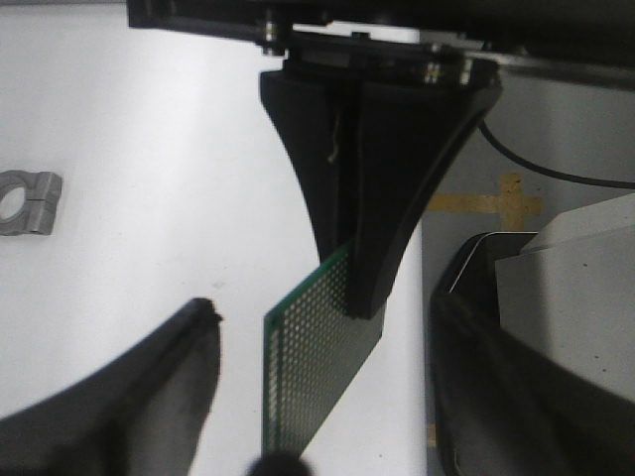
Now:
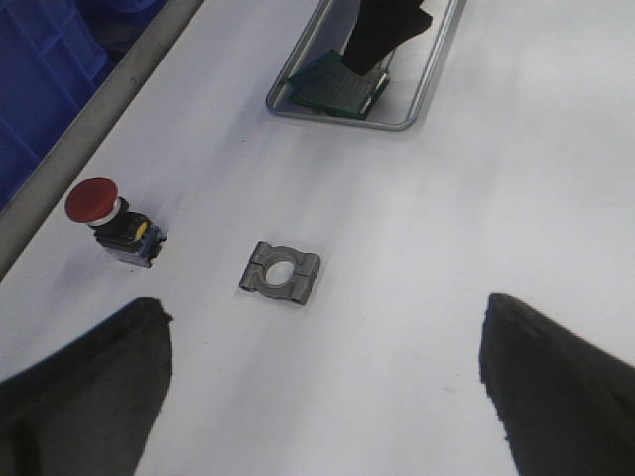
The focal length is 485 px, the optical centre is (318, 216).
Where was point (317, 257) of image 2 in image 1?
[53, 175]
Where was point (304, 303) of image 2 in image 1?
[49, 232]
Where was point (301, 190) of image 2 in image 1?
[28, 97]
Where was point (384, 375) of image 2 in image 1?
[150, 288]
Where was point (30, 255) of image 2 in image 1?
out of view
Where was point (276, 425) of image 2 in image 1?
[37, 373]
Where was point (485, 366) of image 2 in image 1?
on the gripper
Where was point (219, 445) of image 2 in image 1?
out of view
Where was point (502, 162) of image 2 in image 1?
hidden
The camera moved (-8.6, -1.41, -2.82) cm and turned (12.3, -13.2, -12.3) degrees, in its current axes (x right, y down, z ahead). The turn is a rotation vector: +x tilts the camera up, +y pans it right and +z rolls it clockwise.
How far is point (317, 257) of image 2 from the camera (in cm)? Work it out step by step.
Same point in image 1: (53, 175)
Lens distortion: small
Without the rotation = (53, 175) rotated by (-12.3, 13.2, 12.3) degrees = (187, 239)
Disparity in x = 187 - 317 = -130 px
Pixels from centre = 187 - 318 = -131 px
Depth = (focal length * move right - pixels from centre * move ahead) / disparity = (485 * (-8.6) - (-131) * (-2.82)) / (-130) = (-4171 - 369.42) / (-130) = -4540.42 / (-130) = 34.9 cm
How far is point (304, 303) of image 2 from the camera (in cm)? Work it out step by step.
Same point in image 1: (49, 232)
Lens distortion: small
Without the rotation = (49, 232) rotated by (-12.3, 13.2, 12.3) degrees = (169, 289)
Disparity in x = 169 - 304 = -135 px
Pixels from centre = 169 - 318 = -149 px
Depth = (focal length * move right - pixels from centre * move ahead) / disparity = (485 * (-8.6) - (-149) * (-2.82)) / (-135) = (-4171 - 420.18) / (-135) = -4591.18 / (-135) = 34.0 cm
